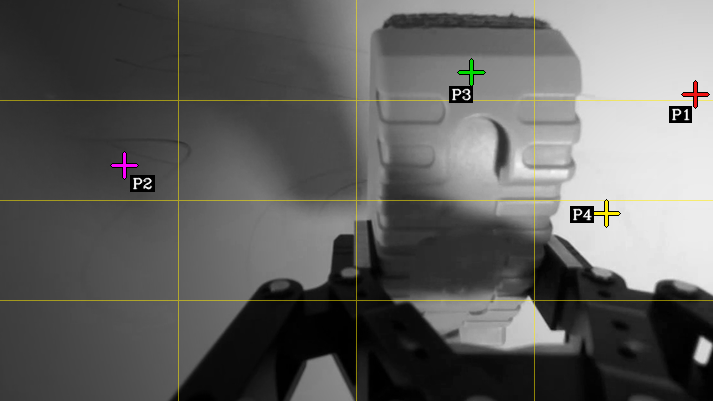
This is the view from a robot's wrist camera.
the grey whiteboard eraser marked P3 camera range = 123 millimeters.
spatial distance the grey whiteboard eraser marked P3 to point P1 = 320 millimeters.
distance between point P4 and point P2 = 340 millimeters.
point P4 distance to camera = 340 millimeters.
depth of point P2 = 321 millimeters.
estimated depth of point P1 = 347 millimeters.
